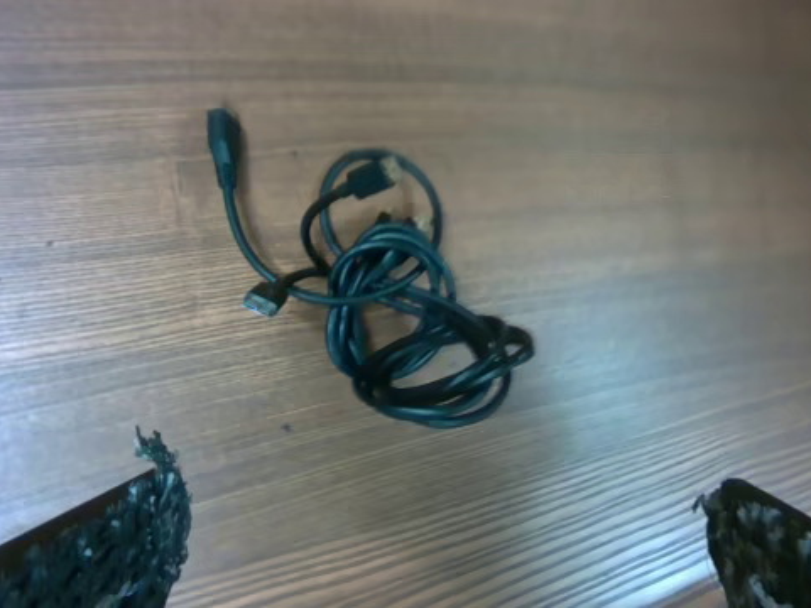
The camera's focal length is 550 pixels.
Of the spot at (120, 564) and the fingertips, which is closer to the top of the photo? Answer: The fingertips are closer to the top edge than the spot at (120, 564).
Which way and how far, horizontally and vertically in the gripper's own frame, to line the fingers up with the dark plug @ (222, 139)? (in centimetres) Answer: The alignment correction needed for the dark plug @ (222, 139) in the gripper frame is 13.0 cm to the left and 2.2 cm up.
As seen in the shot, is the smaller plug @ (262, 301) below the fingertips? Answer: No.
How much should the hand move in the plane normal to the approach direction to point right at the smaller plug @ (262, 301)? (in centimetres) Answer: It's 10.9 cm to the left and 6.1 cm down.
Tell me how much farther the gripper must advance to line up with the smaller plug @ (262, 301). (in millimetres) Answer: Approx. 206 mm.
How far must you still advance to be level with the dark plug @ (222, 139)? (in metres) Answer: Looks like 0.240 m.
